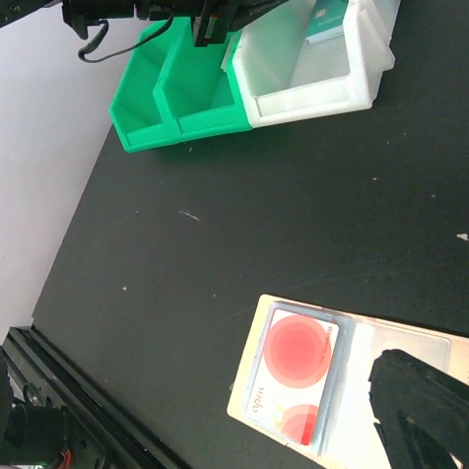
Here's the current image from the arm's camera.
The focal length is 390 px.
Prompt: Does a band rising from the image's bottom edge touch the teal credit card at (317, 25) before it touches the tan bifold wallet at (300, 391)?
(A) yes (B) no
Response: B

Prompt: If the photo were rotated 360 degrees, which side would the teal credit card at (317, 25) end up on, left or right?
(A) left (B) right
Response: B

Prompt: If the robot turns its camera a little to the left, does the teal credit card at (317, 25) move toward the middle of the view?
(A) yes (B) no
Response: B

